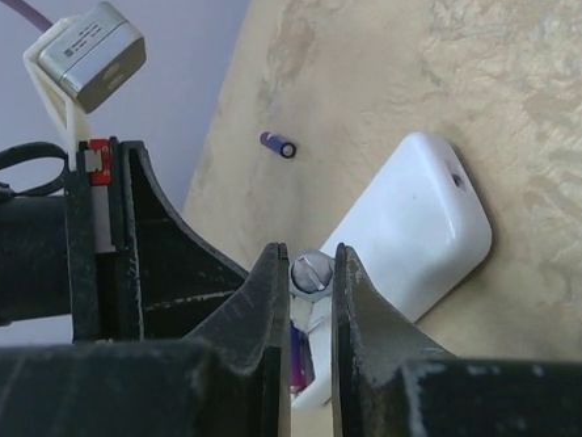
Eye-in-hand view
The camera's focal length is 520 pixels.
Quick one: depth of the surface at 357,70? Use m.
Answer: 0.264 m
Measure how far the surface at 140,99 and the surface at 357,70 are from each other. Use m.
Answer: 0.322 m
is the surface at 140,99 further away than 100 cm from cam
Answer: No
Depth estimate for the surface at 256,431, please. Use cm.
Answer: 6.6 cm
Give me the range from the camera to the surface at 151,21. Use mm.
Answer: 485 mm
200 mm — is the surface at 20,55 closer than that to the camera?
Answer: No
